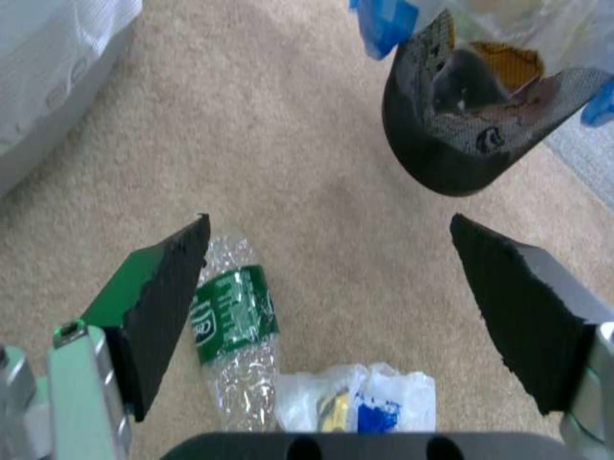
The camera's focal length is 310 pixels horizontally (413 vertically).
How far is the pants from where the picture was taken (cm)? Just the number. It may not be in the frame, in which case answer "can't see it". can't see it
Please report the distance between the lens and the point at <261, 254>. [cm] Just the number. 36.0
Locate the bottle with one point. It may not be in the frame, in which case answer "can't see it". <237, 326>
